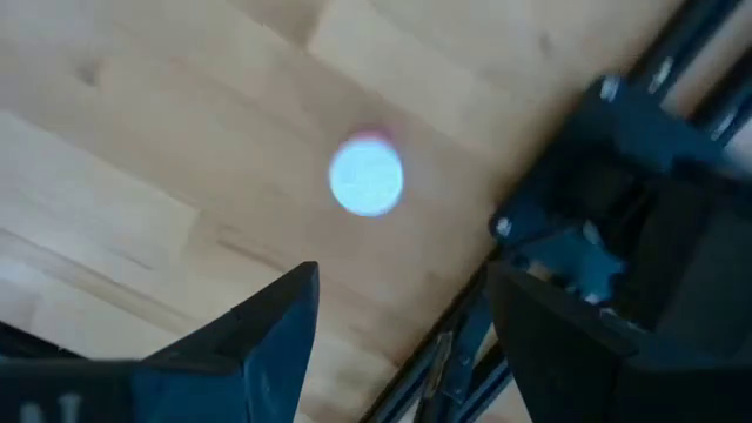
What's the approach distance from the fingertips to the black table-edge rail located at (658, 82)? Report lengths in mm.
141 mm

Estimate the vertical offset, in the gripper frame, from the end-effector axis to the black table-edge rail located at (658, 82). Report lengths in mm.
up 49 mm

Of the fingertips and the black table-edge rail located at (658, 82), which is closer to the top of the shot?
the black table-edge rail located at (658, 82)

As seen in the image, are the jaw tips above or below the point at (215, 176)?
below

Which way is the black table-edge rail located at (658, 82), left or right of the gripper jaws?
right

